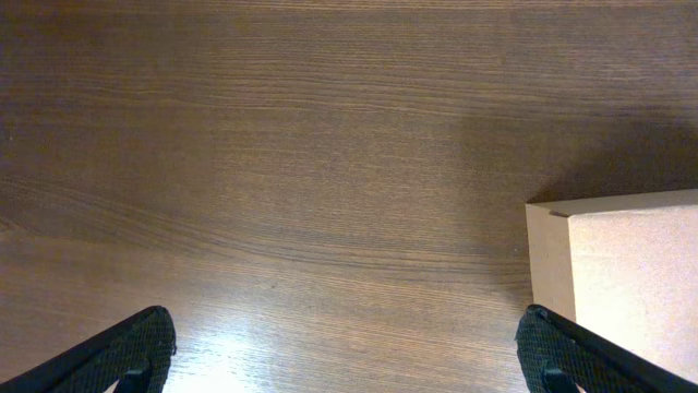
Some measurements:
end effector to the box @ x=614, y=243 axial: 0.128 metres
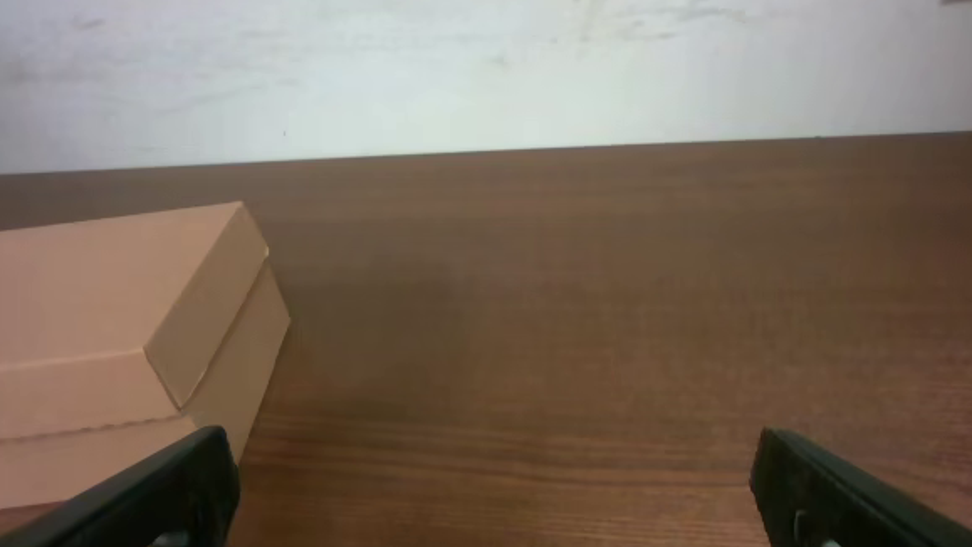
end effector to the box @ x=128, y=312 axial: 0.145 metres
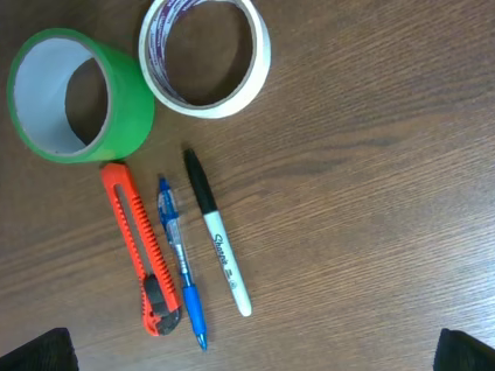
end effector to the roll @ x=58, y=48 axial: 0.219 metres
